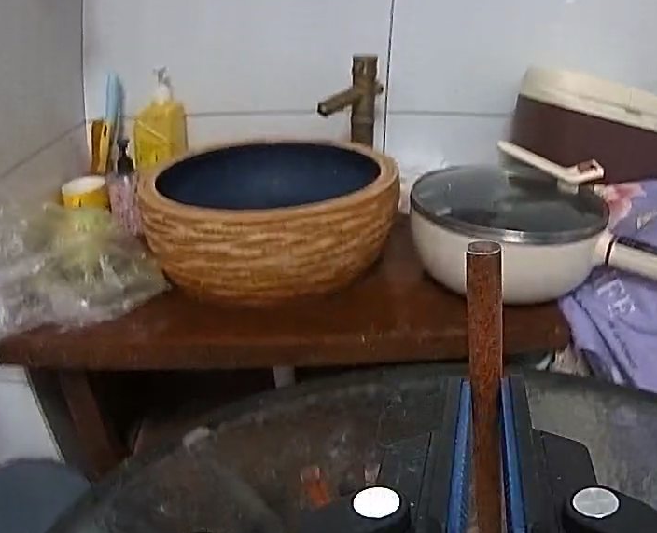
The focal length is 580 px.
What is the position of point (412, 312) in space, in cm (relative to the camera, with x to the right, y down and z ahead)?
(11.0, 6.0, 74.2)

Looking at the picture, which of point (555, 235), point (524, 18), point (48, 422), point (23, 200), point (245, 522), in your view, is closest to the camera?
point (245, 522)

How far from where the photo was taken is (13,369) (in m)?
0.79

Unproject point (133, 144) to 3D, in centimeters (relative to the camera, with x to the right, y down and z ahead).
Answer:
(-36.4, -21.1, 98.8)

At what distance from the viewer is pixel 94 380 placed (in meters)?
0.77

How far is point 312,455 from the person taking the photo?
1.732 ft

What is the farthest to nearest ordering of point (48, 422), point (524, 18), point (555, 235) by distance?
point (524, 18) → point (48, 422) → point (555, 235)

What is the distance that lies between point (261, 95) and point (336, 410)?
2.144 feet

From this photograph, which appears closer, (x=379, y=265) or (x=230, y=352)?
(x=230, y=352)

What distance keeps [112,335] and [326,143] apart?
477 millimetres

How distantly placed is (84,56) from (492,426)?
1.10 metres

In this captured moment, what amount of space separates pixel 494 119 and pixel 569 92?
0.776ft

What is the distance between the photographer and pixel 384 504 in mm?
81

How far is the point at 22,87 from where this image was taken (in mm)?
774

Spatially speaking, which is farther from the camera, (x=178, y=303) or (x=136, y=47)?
(x=136, y=47)

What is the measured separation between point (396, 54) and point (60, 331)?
28.97 inches

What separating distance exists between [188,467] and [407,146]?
2.490 ft

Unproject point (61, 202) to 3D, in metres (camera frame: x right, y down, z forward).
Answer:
(-0.478, -0.103, 0.926)

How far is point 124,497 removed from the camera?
0.48m

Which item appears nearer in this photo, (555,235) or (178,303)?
(555,235)

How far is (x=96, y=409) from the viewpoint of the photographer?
76.5cm

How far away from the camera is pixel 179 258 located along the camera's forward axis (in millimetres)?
722

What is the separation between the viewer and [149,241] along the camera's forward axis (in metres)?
0.76
